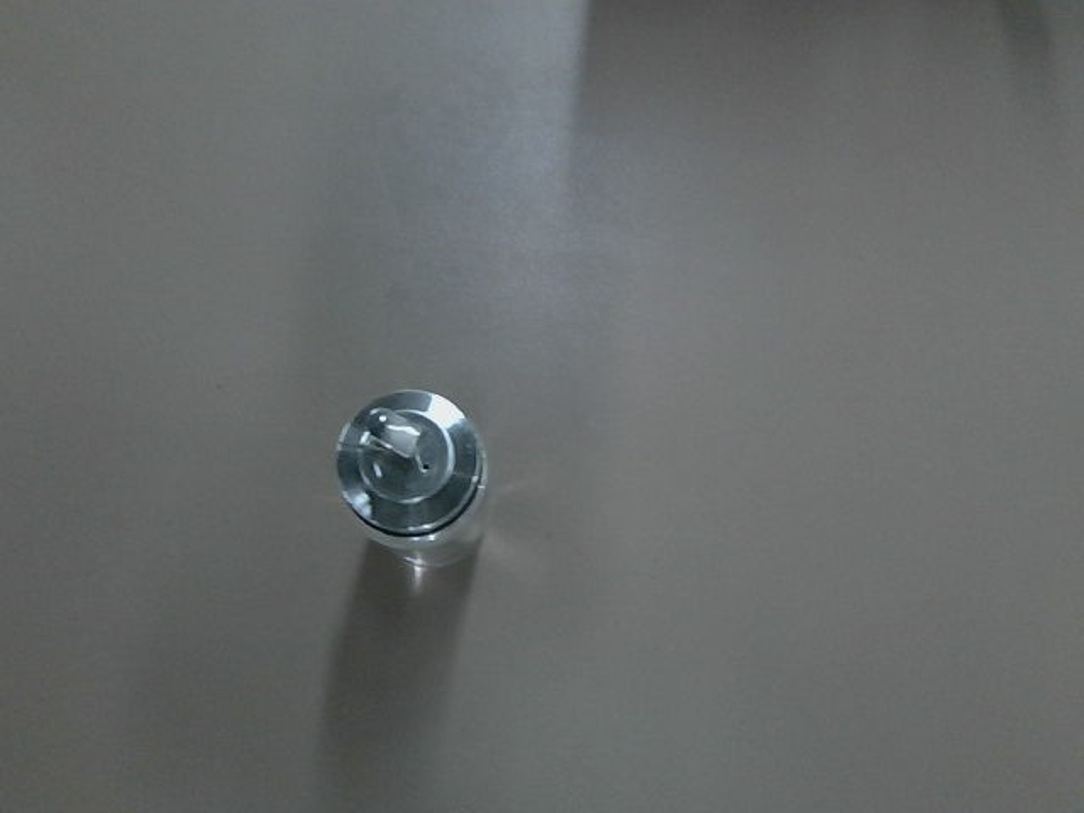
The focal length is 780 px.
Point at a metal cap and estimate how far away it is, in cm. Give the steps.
Position in the image: (409, 456)
Edges: (358, 515), (461, 412)
Size in pixels = √((461 - 358)² + (515 - 412)²) = 146 px
Actual size ≈ 5.7 cm
Distance = focal length · actual size / size in pixels = 780 · 5.7 / 146 = 30.5 cm
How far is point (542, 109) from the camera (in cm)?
49.4
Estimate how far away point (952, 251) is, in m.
0.50
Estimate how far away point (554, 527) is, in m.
0.44
